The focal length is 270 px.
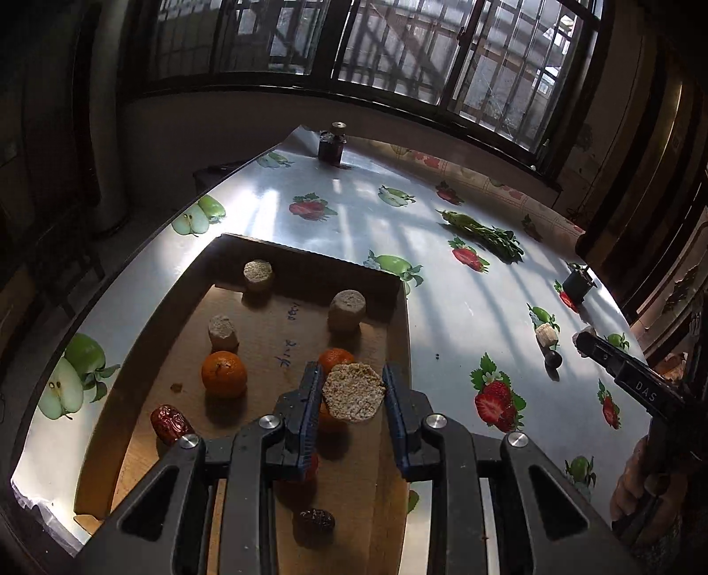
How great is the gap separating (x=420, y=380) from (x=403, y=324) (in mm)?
55

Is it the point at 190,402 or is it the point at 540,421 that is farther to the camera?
the point at 540,421

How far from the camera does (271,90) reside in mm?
961

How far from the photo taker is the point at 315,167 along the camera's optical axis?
1.748 feet

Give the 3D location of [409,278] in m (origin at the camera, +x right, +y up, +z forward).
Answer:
(0.071, 0.024, 0.337)

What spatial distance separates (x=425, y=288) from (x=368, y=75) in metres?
1.279

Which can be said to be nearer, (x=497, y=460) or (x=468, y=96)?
(x=497, y=460)

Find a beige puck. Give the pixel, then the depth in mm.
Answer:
[353,391], 115 mm

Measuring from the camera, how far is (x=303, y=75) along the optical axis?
100.8 cm

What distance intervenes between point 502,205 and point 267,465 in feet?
2.478

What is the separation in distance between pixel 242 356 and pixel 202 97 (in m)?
1.486

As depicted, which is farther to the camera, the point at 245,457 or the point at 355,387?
the point at 355,387

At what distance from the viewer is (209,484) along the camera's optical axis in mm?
63

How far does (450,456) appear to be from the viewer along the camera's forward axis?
2.49 inches

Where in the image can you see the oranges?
(224,373)

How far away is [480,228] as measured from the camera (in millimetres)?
466

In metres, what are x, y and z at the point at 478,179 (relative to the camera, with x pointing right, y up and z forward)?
(0.324, 0.306, 0.603)

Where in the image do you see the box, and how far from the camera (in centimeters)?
[401, 327], 24.0 centimeters

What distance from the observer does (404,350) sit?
0.219 meters

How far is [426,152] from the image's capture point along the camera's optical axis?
1.117m
